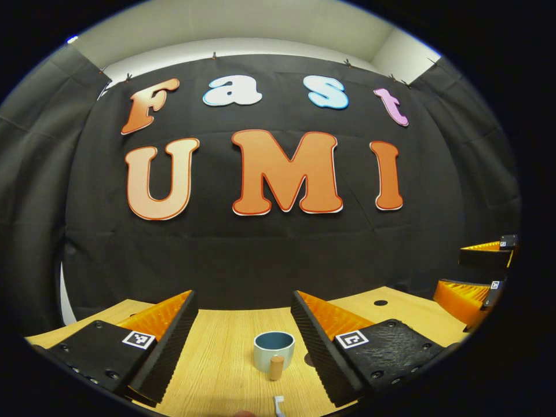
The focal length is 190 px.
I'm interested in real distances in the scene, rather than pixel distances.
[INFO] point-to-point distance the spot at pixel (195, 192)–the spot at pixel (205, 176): 7.0 centimetres
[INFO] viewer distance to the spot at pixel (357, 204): 68.3 centimetres
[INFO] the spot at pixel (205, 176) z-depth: 58.3 centimetres
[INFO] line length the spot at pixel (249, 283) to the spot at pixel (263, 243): 17.5 centimetres
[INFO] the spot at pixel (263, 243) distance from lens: 61.6 centimetres
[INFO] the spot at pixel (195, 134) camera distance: 58.0 centimetres
